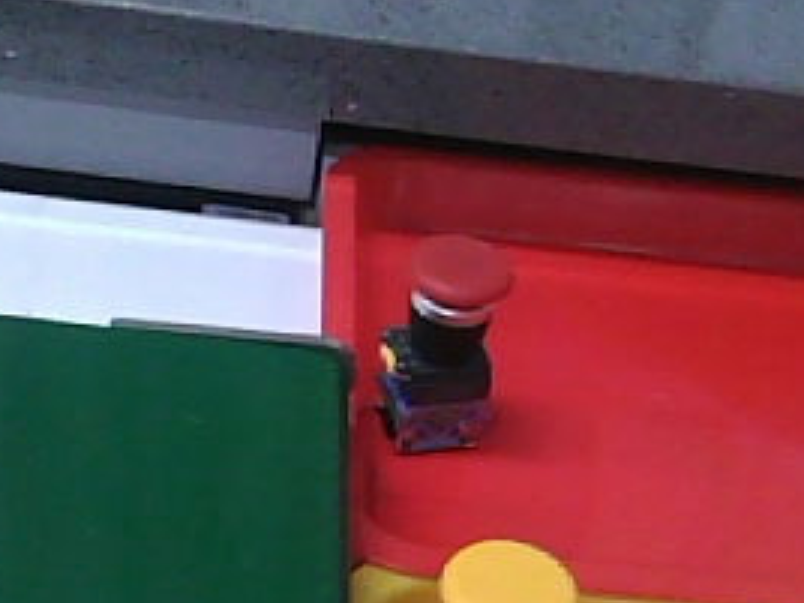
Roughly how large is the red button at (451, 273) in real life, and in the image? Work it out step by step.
Physical size ≈ 3.4 cm
Edge pixels: (412, 273), (511, 273)
Size in pixels = 511 - 412 = 99 px
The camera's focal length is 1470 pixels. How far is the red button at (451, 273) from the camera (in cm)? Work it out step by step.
Depth = focal length · physical size / size in pixels = 1470 · 3.4 / 99 = 50.5 cm
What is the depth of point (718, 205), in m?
0.633
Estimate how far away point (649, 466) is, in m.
0.554
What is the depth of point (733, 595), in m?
0.465
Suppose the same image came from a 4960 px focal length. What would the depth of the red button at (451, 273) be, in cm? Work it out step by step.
Depth = focal length · physical size / size in pixels = 4960 · 3.4 / 99 = 170.3 cm
